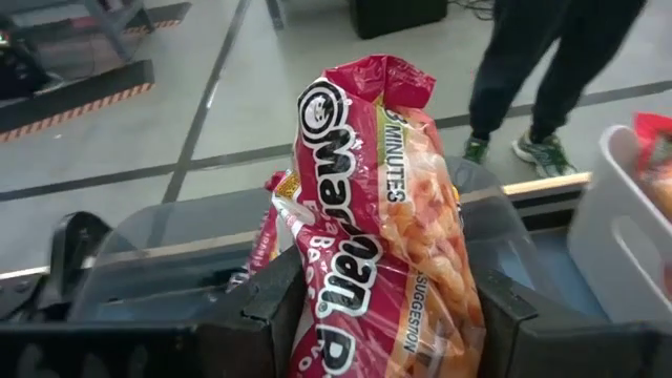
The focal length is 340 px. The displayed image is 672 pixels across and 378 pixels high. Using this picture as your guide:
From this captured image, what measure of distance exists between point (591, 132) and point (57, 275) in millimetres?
1743

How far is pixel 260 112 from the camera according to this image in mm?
1806

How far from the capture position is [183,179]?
5.086 feet

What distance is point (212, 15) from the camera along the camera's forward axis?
2850 mm

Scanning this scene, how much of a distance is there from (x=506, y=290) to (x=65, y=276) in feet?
0.871

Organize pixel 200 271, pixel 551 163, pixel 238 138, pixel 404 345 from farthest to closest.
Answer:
1. pixel 238 138
2. pixel 551 163
3. pixel 200 271
4. pixel 404 345

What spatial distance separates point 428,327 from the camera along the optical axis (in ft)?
0.217

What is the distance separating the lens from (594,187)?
0.569ft

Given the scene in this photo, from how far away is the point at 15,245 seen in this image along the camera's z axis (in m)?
1.432

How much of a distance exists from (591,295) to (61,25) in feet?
11.826

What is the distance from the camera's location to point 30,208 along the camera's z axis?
61.84 inches

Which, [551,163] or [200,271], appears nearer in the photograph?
[200,271]

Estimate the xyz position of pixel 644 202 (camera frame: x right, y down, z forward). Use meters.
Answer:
(0.128, 0.004, 0.141)

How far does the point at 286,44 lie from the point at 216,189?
1.286 m

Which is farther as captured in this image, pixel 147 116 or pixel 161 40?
pixel 161 40

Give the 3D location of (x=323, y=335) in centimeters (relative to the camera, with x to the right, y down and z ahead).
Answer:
(-0.3, 2.7, 6.3)

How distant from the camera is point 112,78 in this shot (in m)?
2.326

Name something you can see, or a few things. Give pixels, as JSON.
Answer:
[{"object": "clear plastic bin", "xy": [158, 252]}]
